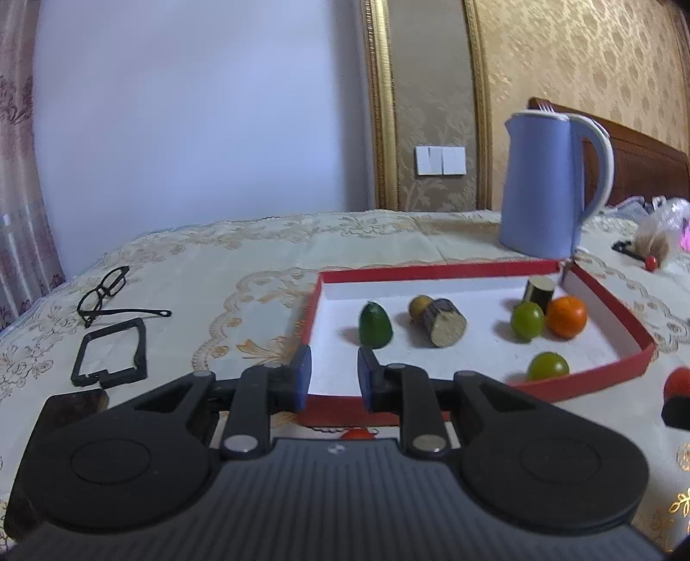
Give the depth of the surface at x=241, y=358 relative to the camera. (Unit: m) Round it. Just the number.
0.28
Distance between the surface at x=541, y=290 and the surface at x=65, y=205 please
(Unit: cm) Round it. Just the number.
136
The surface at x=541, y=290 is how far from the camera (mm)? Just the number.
277
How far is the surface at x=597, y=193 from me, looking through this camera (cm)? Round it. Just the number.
36
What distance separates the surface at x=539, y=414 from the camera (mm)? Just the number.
62
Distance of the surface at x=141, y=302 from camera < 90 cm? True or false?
True.
